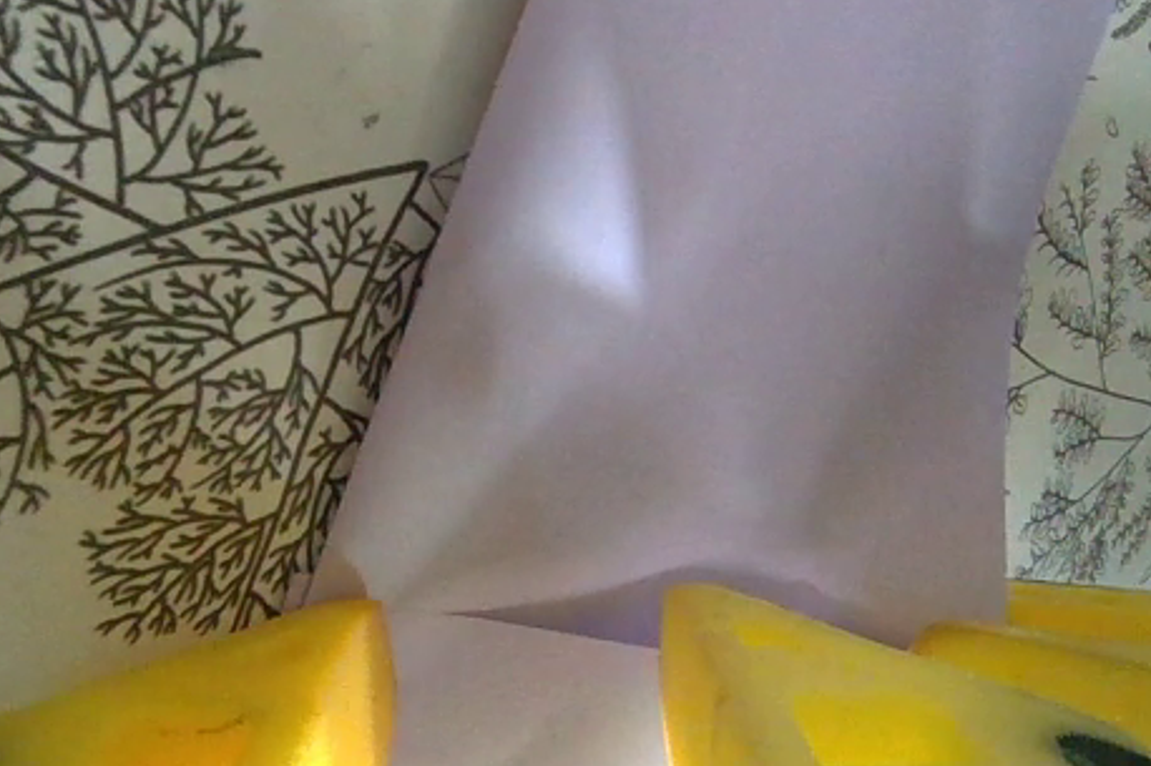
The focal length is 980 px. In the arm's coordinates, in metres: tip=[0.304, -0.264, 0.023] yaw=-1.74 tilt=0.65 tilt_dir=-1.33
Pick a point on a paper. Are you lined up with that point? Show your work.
Paper: pixel (707, 340)
Going straight down, the gripper lands at: (484, 610)
Gap right in the picture ≈ 0.029 m
Gap up in the picture ≈ 0.023 m
Picture right, in the arm's axes = (cos(yaw), sin(yaw)) = (cos(-1.74), sin(-1.74)) = (-0.168, -0.986)
Picture up, in the arm's axes = (-sin(yaw), cos(yaw)) = (0.986, -0.168)
Move = gap right × picture right + gap up × picture up = 0.029 × (-0.168, -0.986) + 0.023 × (0.986, -0.168) = (0.018, -0.032) m
New position = tip + move = (0.304, -0.264) + (0.018, -0.032) = (0.322, -0.296) m
Length of the move = √(0.018² + (-0.032)²) = 0.037 m
Lined up (within 0.02 m)? 0.037 ≥ 0.02, so no
